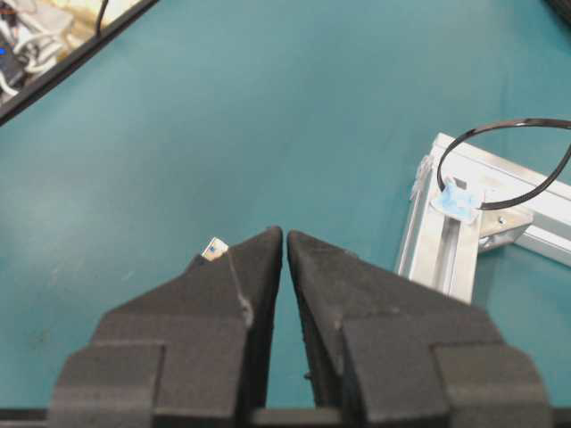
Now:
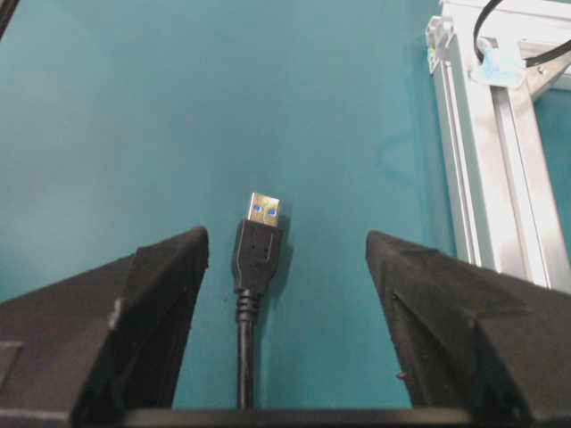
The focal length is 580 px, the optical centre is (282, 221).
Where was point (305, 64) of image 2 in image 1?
[304, 160]
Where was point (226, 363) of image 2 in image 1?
hidden
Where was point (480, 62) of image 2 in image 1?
[440, 192]
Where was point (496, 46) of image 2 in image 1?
[463, 188]
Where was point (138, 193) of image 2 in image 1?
[124, 210]
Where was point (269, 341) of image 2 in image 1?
hidden
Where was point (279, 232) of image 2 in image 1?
hidden
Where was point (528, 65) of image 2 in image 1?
[483, 207]
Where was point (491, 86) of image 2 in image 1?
[447, 217]
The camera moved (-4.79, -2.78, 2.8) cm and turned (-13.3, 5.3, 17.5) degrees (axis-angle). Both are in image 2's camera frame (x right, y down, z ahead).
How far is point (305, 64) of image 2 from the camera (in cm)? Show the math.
Match in image 1: (304, 160)
Lens distortion: small
Without the rotation = (304, 160) rotated by (13.3, -5.3, -17.5) degrees = (209, 24)
Disparity in x = 209 - 305 = -96 px
Pixels from centre = 209 - 282 = -73 px
Depth = (focal length * move right - pixels from centre * move ahead) / disparity = (580 * (-4.79) - (-73) * 2.8) / (-96) = (-2778.2 - (-204.4)) / (-96) = -2573.8 / (-96) = 26.8 cm
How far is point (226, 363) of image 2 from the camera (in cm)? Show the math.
Match in image 1: hidden, so can't triangulate
Estimated depth: about 19.8 cm
